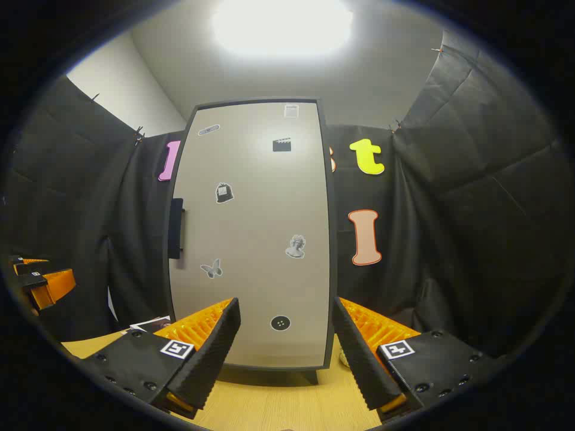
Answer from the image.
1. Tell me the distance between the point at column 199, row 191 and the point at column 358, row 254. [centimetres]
81.0 centimeters
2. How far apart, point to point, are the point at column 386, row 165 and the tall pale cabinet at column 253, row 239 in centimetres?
93.2 centimeters
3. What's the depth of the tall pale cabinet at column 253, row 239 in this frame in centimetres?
37.3 centimeters
